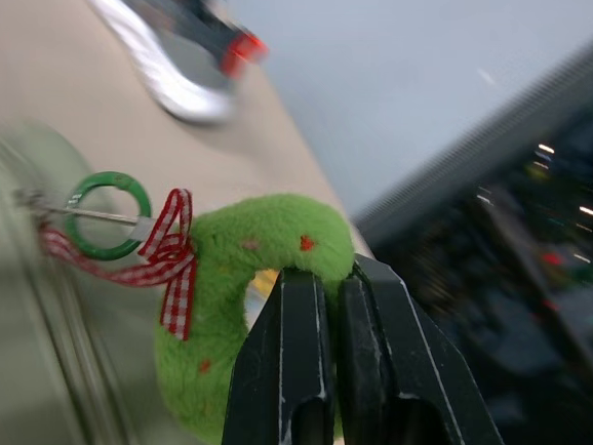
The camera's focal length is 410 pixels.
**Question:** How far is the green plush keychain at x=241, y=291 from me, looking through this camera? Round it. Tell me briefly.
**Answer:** Roughly 10 centimeters from the viewpoint.

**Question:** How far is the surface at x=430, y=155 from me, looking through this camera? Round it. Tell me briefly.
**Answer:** Roughly 71 centimeters from the viewpoint.

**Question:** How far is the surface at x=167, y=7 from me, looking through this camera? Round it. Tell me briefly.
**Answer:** Roughly 42 centimeters from the viewpoint.

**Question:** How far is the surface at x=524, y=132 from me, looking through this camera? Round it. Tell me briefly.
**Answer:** Roughly 66 centimeters from the viewpoint.

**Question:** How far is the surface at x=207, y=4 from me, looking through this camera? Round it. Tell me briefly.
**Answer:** Roughly 44 centimeters from the viewpoint.

